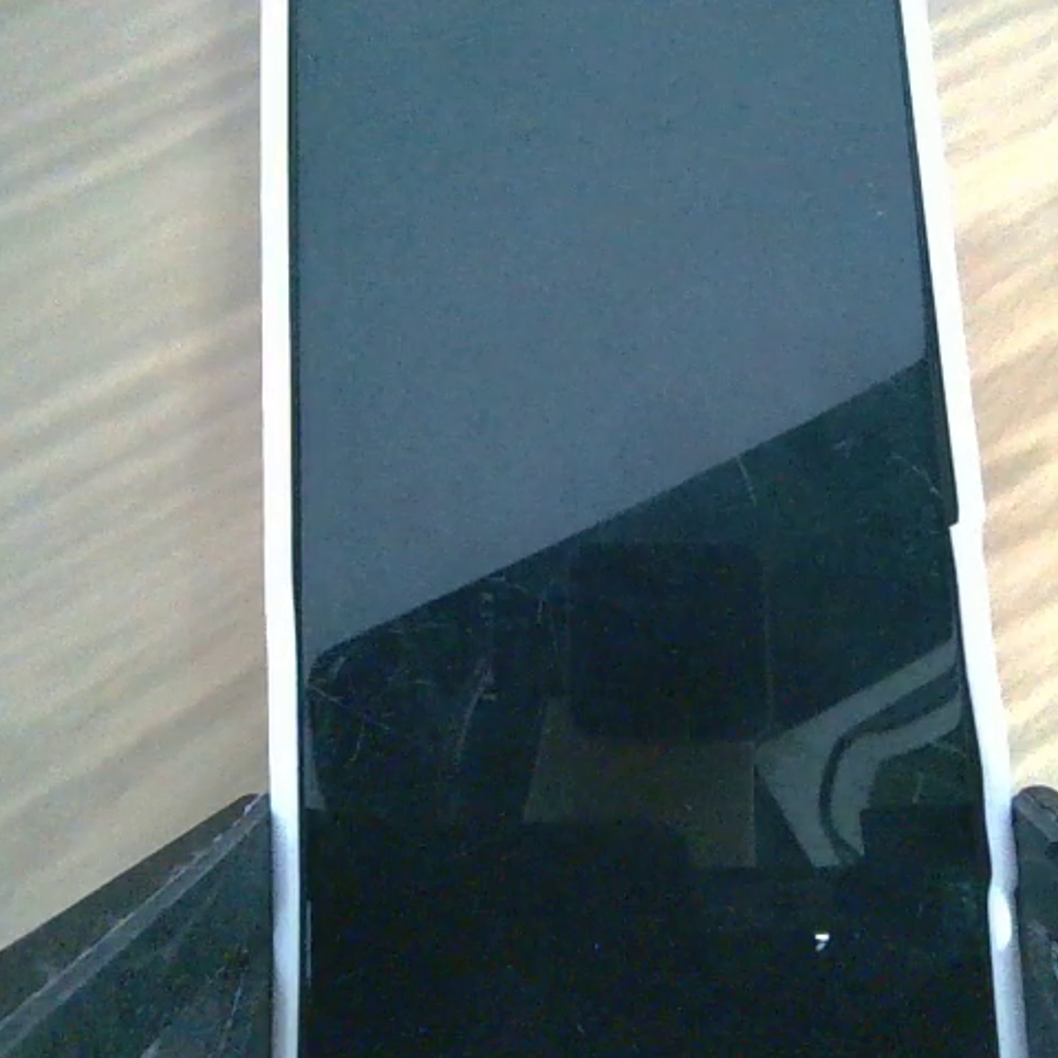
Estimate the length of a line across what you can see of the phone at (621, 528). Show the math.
True span ≈ 7.1 cm
Endpoints: (269, 532), (979, 524)
Span in pixels = √((979 − 269)² + (532 − 524)²) = 710 px
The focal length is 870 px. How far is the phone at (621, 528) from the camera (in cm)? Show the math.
Distance from the camera = focal length × true span ÷ span in pixels = 870 × 7.1 ÷ 710 = 8.7 cm
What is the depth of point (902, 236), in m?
0.09
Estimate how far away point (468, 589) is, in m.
0.08
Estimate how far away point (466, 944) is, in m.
0.08
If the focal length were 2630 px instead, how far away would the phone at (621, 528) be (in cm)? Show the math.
Distance from the camera = focal length × true span ÷ span in pixels = 2630 × 7.1 ÷ 710 = 26.3 cm
